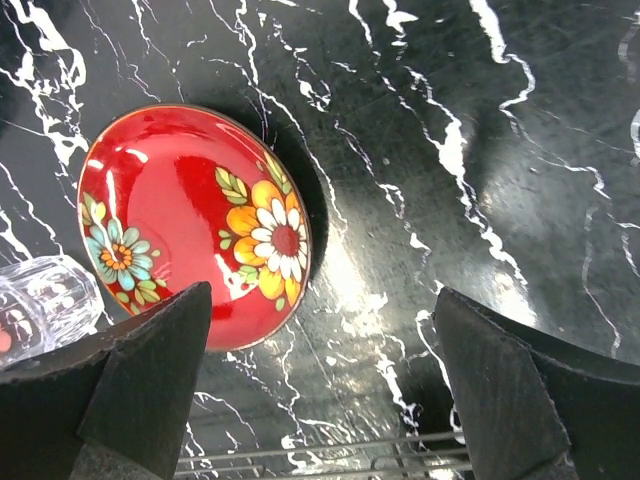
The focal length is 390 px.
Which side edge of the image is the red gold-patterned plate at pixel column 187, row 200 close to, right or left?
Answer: left
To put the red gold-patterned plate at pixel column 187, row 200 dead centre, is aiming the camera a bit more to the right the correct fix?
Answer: no
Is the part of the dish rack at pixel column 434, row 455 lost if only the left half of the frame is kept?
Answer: yes
